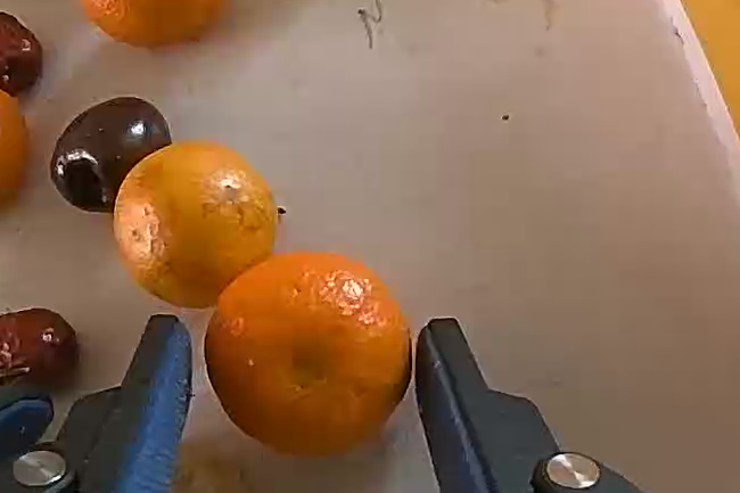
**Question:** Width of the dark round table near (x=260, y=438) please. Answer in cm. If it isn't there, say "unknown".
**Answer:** unknown

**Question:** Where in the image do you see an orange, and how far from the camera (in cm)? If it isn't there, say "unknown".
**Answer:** (x=310, y=360), 11.0 centimetres

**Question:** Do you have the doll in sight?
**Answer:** No.

